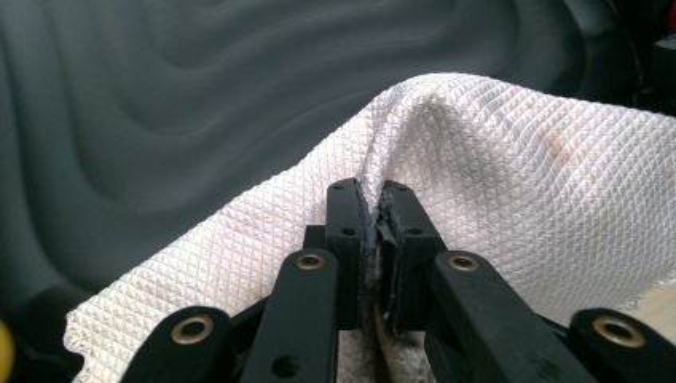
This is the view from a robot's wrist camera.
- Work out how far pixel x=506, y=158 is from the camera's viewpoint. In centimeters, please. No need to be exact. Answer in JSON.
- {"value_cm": 9}
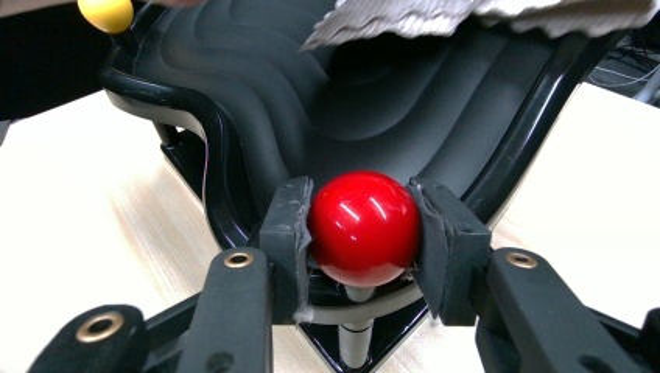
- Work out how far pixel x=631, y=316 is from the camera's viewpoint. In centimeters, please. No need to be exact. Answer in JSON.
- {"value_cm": 21}
